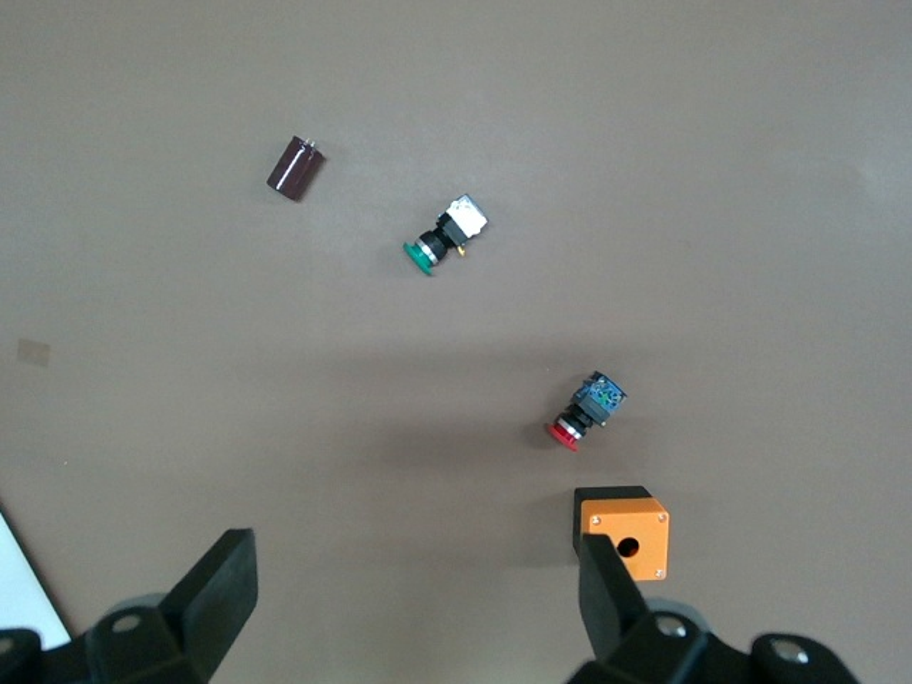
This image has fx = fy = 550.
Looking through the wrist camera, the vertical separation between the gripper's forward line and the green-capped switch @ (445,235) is 11.9 centimeters up.
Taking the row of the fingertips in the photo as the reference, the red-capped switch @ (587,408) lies above it.
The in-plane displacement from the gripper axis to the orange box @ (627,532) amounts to 17.4 centimeters right and 16.0 centimeters down.
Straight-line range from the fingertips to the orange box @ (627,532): 41.4 centimeters.
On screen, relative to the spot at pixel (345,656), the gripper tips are higher.
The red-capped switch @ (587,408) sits 39.8 centimeters from the gripper's fingertips.
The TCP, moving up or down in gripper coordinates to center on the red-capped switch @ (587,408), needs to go 4.6 centimeters down.
